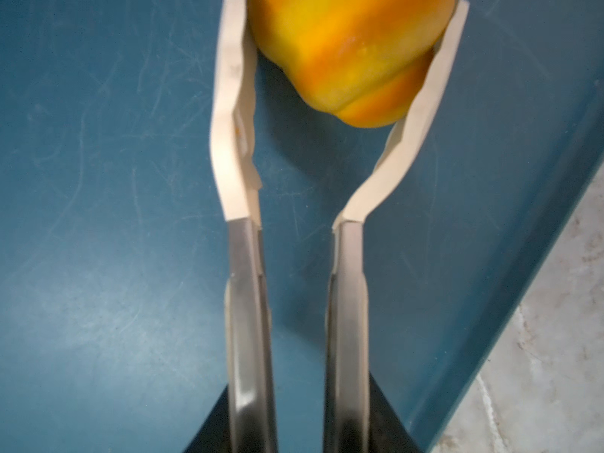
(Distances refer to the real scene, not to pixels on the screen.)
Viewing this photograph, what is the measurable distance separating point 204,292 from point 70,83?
0.093m

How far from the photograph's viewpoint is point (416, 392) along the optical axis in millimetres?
137

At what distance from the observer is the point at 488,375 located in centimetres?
14.7

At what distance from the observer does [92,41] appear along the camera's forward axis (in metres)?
0.097

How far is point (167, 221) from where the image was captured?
4.27 inches

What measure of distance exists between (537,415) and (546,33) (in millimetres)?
198

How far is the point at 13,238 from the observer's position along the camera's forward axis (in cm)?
10.2

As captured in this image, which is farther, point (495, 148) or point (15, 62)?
point (495, 148)

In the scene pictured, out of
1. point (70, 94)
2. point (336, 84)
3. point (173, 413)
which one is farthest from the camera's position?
point (173, 413)

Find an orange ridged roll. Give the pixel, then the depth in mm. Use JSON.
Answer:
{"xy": [349, 59], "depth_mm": 73}

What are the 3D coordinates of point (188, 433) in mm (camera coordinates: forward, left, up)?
(122, 54, -93)

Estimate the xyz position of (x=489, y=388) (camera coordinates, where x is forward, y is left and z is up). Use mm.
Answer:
(148, -109, -88)

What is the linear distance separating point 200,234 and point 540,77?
0.579 ft

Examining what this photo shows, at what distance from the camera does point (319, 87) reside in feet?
0.264

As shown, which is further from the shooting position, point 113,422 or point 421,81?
point 113,422

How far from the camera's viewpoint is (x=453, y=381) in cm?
13.3

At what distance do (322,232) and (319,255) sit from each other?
0.033 ft

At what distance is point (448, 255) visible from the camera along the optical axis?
129 millimetres
